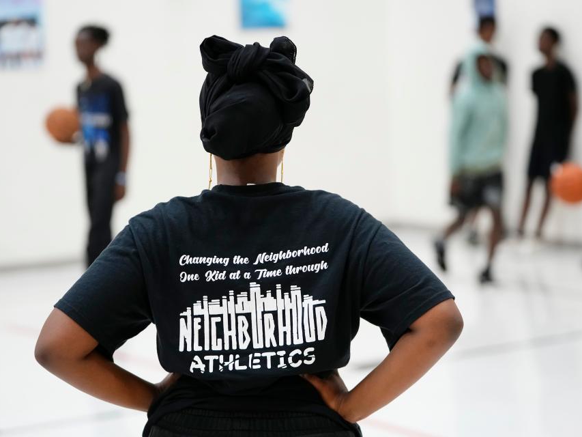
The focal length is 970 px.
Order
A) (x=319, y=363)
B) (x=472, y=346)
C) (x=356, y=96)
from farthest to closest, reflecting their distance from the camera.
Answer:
(x=356, y=96) > (x=472, y=346) > (x=319, y=363)

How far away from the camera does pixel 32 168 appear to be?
365 inches

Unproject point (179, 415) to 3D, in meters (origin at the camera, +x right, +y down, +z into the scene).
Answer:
(-0.20, 0.36, 1.78)

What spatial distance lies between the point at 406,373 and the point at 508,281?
620 cm

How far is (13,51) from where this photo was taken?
359 inches

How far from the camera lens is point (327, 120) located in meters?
11.0

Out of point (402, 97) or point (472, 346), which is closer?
point (472, 346)

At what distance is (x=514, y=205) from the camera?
9865 mm

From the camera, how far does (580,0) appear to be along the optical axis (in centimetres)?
893

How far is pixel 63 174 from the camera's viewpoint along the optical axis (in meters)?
9.41

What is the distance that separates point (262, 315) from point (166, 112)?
8.26 meters

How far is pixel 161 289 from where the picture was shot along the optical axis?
178 cm

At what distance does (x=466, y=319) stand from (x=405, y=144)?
5179mm

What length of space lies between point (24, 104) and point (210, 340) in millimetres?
7908

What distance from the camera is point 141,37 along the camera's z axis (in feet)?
31.7

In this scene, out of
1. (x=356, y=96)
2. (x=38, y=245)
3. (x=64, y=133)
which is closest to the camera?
(x=64, y=133)

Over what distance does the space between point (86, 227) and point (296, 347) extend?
809cm

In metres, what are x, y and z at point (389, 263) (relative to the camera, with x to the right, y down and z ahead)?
(0.18, 0.08, 1.74)

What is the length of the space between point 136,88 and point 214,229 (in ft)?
26.7

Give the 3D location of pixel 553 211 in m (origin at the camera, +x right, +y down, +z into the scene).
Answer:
(2.55, -0.07, 9.46)

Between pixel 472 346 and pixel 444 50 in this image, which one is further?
pixel 444 50

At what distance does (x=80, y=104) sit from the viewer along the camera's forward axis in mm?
6674
